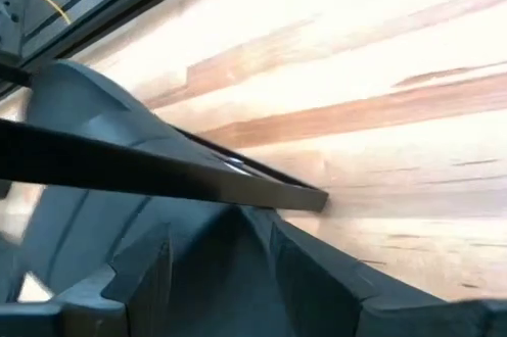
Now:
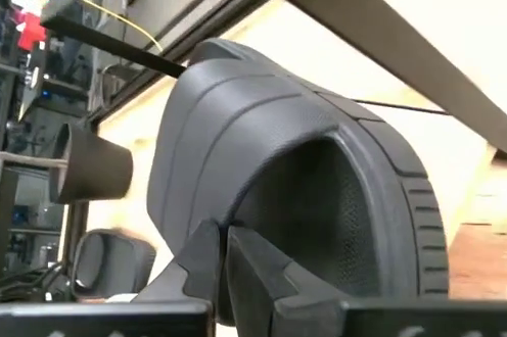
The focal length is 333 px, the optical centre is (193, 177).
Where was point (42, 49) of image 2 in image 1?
out of view
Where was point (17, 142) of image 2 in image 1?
out of view
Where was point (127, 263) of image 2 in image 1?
[4, 273]
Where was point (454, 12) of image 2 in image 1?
[276, 65]
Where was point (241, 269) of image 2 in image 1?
on the gripper
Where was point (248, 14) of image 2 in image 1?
[123, 24]
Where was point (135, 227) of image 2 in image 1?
[16, 232]
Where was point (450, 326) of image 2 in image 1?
on the gripper
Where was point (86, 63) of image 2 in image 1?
out of view
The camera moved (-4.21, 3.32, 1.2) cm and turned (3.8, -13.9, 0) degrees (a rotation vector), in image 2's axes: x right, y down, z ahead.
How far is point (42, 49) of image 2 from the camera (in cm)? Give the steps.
Same point in image 1: out of view, so can't triangulate
Estimated depth ≈ 222.2 cm
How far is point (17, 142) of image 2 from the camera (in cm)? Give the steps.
Same point in image 1: out of view, so can't triangulate
Estimated depth ≈ 341.8 cm
